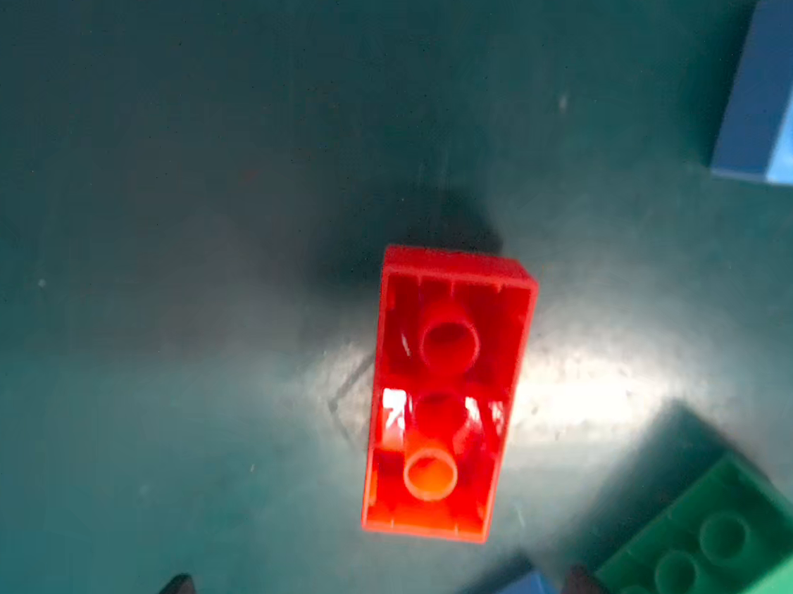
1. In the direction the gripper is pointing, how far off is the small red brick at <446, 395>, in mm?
Close to 30 mm.
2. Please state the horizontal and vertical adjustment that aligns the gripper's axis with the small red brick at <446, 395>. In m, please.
Shift 0.018 m right and 0.022 m up.
